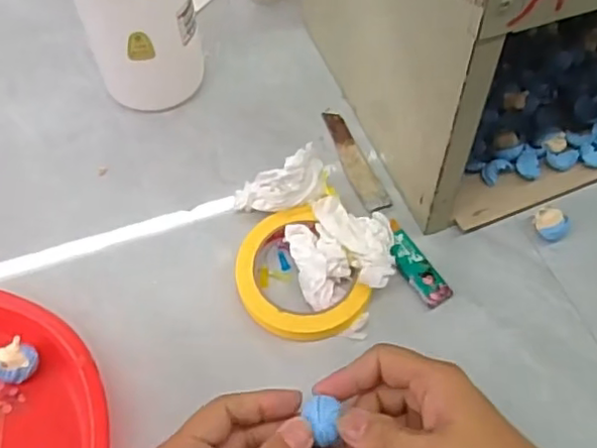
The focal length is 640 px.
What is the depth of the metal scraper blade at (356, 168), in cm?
57.8
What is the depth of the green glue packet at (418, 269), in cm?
50.9
